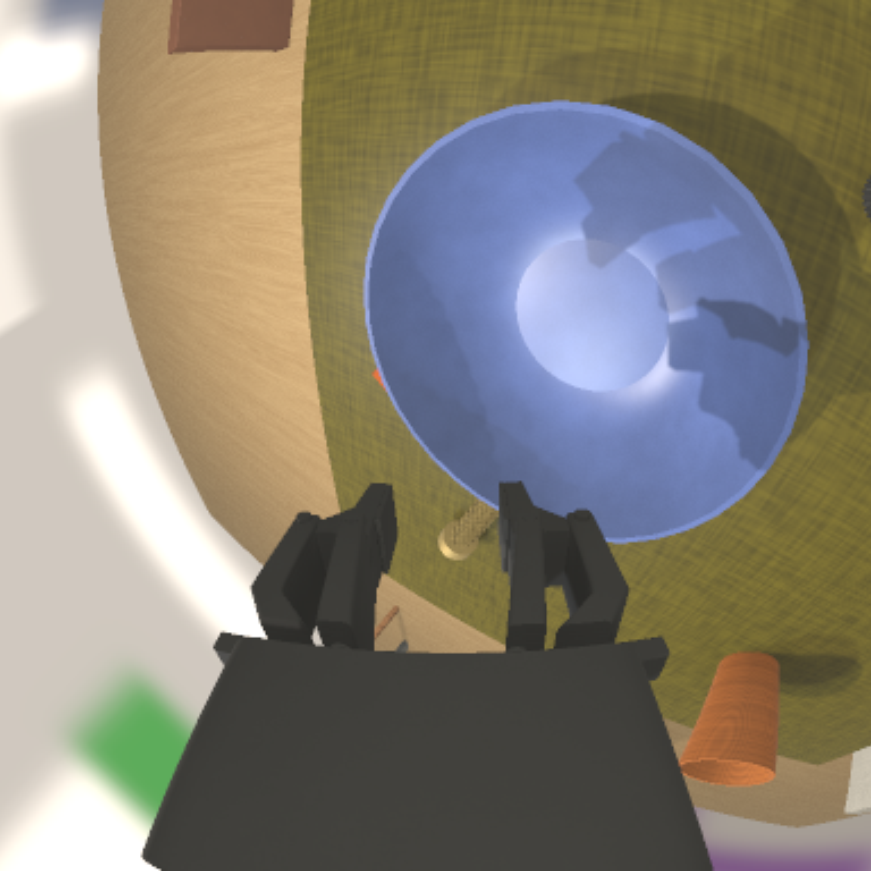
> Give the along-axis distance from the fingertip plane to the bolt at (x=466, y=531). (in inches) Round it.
5 inches
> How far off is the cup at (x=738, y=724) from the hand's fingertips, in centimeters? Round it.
27 centimeters
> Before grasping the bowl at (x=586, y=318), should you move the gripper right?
yes
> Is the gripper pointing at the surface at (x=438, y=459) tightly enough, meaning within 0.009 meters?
no
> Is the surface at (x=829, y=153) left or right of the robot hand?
right
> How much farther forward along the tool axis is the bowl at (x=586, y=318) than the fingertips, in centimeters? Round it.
8 centimeters
